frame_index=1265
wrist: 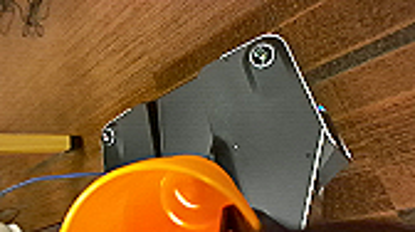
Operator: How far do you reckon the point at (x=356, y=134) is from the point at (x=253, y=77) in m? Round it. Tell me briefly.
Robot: Close to 0.38m.
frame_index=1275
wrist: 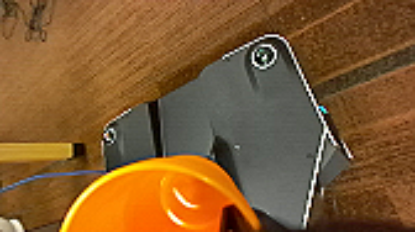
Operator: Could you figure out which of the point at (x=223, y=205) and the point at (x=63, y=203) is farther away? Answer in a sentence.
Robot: That would be the point at (x=63, y=203).
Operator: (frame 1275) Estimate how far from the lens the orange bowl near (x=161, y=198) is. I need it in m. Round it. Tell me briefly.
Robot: Approximately 0.15m.
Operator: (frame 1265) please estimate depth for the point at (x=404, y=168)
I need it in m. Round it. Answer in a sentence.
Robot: The camera is 0.58m from the point at (x=404, y=168).
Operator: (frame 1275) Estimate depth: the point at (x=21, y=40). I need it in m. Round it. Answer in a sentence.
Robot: The camera is 1.71m from the point at (x=21, y=40).
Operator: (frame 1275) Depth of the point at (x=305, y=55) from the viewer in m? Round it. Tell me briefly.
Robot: Around 0.70m.
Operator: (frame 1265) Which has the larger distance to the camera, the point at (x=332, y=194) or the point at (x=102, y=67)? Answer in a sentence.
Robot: It's the point at (x=102, y=67).
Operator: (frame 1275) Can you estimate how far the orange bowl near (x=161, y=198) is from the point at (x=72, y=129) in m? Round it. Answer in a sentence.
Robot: It comes to 1.36m.
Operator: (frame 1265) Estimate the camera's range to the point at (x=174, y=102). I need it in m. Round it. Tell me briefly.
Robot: 0.64m.
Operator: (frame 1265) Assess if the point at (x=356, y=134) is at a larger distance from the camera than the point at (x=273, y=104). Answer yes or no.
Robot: yes
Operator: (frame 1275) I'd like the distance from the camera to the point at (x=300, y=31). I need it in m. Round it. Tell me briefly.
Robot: About 0.72m.
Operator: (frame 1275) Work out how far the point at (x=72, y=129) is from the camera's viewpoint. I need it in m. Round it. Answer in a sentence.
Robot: That's 1.28m.
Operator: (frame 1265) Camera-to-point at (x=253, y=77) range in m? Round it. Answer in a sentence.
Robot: The camera is 0.49m from the point at (x=253, y=77).
